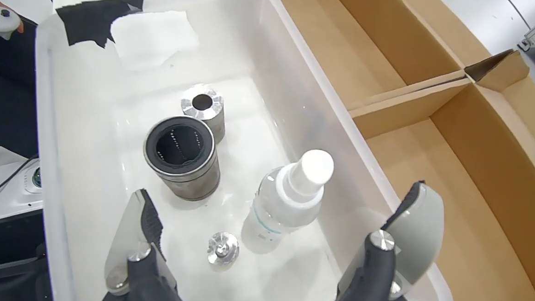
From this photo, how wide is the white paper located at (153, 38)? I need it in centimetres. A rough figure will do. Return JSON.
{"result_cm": 5}

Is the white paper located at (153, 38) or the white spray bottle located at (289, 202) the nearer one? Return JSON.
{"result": "white spray bottle"}

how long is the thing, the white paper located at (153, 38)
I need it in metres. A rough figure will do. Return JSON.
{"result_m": 0.07}

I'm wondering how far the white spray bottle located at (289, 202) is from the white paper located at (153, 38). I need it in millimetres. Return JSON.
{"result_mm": 198}

